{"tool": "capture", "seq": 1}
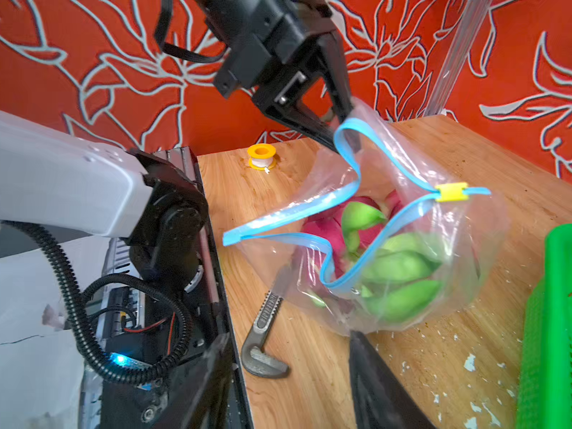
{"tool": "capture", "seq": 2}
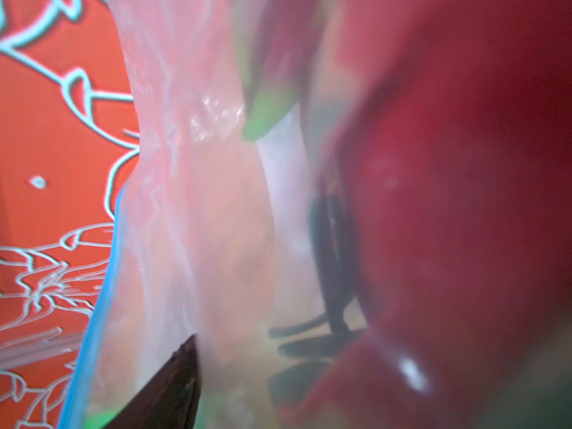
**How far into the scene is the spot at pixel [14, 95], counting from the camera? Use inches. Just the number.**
9.1

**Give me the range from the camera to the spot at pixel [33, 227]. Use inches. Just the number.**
14.2

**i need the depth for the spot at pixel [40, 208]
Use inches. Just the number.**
13.4

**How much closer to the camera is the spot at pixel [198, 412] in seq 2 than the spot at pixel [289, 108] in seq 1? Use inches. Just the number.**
4.9

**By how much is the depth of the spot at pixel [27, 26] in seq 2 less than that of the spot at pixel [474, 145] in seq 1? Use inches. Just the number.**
15.1

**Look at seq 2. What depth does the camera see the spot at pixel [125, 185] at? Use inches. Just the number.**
13.9

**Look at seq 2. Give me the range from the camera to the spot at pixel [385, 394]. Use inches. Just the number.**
2.6

